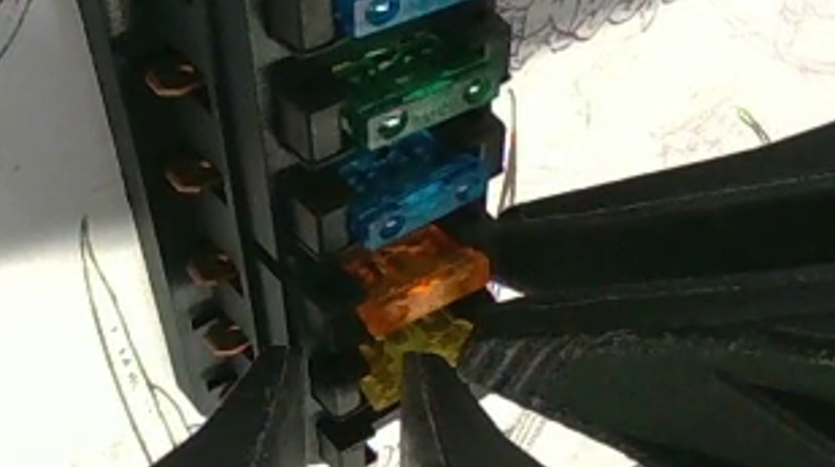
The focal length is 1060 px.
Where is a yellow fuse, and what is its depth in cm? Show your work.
Position in the image: (439, 333)
Endpoints: (359, 384), (470, 329)
Size in the image = √((470 − 359)² + (384 − 329)²) = 124 px
Real size ≈ 1.7 cm
Depth = focal length × real size ÷ size in the image = 1060 × 1.7 ÷ 124 = 14.5 cm
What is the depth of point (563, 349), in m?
0.139
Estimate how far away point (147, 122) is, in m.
0.134
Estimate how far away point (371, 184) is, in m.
0.130
